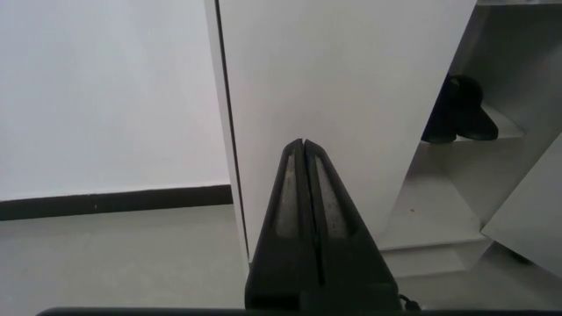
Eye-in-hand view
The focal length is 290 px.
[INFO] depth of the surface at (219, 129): 64.2 centimeters
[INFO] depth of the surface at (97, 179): 70.1 centimeters
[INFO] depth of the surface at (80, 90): 55.8 centimeters
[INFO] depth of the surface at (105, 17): 48.1 centimeters
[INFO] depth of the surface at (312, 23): 25.4 centimeters
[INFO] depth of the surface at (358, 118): 33.0 centimeters
